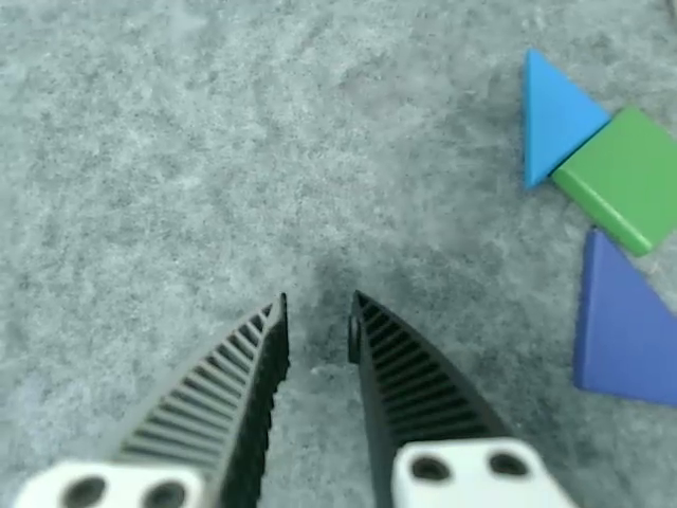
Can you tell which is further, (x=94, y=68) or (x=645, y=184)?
(x=94, y=68)

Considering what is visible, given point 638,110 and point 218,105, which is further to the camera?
point 218,105

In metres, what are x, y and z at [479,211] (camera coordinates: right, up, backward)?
(0.047, 0.014, -0.154)

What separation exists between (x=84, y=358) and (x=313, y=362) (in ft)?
0.245

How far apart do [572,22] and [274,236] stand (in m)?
0.127

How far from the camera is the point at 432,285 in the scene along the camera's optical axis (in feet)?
0.495

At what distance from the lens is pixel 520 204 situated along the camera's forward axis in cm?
15.4

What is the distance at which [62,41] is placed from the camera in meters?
0.180

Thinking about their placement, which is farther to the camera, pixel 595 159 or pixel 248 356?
pixel 595 159

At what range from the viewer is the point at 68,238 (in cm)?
16.4

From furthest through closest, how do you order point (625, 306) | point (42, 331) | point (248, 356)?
point (42, 331) > point (625, 306) > point (248, 356)

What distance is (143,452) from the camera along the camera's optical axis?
0.265 ft

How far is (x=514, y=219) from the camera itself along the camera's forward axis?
15.3 centimetres

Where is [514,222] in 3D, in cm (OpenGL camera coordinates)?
(5.7, 1.0, -15.3)

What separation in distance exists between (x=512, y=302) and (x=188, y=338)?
10.3cm

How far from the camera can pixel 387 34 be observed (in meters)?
0.170

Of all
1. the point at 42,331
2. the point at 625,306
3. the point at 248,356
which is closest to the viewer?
the point at 248,356

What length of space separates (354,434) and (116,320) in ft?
0.279

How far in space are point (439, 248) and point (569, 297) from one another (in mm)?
42

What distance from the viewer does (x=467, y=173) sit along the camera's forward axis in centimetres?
15.8

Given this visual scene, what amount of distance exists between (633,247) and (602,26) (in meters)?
0.080

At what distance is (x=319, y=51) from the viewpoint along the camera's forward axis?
17.0cm

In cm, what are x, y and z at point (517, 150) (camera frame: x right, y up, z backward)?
(6.0, 3.4, -15.8)
